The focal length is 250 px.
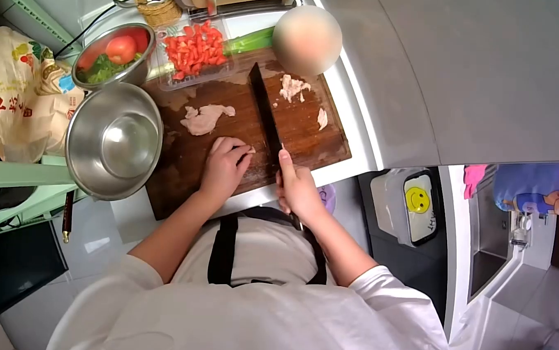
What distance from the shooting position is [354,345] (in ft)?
0.58

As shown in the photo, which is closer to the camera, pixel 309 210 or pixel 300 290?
pixel 300 290

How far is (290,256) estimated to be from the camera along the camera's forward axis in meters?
0.35

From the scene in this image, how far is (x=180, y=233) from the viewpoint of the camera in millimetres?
381

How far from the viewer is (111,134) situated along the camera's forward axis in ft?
1.45

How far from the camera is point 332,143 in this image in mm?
539

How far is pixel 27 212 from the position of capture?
1.837 ft

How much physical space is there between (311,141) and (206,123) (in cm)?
21.9

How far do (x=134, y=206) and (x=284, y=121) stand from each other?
355 mm

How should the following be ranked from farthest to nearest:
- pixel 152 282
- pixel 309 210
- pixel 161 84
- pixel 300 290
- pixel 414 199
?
pixel 414 199 > pixel 161 84 > pixel 309 210 > pixel 152 282 > pixel 300 290

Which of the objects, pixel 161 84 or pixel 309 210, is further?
pixel 161 84

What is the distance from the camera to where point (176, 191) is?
0.47 m

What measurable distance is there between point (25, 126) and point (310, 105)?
59.6 centimetres

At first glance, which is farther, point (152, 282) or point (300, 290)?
point (152, 282)

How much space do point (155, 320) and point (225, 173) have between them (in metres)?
0.29

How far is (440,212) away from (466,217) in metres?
0.10

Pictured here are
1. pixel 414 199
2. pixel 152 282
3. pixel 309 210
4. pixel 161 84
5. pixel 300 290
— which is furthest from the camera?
pixel 414 199

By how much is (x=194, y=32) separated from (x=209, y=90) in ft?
0.51

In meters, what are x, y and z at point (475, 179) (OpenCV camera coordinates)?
(0.630, 0.001, 0.630)

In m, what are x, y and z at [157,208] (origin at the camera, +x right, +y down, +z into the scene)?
(-0.239, 0.065, 0.456)

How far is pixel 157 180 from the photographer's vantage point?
0.46 m

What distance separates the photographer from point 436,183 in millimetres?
723

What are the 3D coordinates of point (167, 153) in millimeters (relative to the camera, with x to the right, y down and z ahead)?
(-221, -46, 469)
